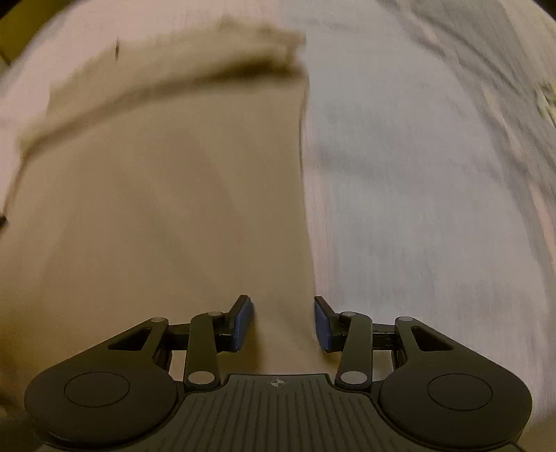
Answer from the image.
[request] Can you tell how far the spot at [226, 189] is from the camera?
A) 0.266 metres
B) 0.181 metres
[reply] B
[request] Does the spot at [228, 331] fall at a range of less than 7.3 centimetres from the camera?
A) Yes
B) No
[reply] B
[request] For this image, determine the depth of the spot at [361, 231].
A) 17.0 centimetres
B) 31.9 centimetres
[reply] A
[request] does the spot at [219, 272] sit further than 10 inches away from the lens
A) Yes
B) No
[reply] B
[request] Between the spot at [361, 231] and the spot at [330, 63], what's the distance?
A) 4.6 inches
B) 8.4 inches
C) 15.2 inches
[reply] B
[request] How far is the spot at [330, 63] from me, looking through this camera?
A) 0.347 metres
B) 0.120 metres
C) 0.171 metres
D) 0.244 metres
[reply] D
